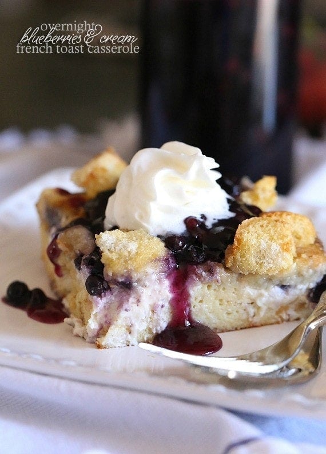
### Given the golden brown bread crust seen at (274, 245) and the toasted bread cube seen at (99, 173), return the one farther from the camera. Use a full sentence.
For the golden brown bread crust seen at (274, 245) versus the toasted bread cube seen at (99, 173), the deeper object is the toasted bread cube.

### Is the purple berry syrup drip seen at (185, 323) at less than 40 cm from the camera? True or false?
True

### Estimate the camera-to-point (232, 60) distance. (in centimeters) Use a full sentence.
Point (232, 60) has a depth from the camera of 44.3 cm.

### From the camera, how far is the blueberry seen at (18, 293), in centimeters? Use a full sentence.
The blueberry seen at (18, 293) sits 32.9 cm from the camera.

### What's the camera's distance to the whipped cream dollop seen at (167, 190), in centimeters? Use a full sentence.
Looking through the camera, the whipped cream dollop seen at (167, 190) is about 32.3 cm away.

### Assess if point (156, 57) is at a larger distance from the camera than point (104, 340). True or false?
True

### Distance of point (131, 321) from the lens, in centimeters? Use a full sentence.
Point (131, 321) sits 30.6 cm from the camera.

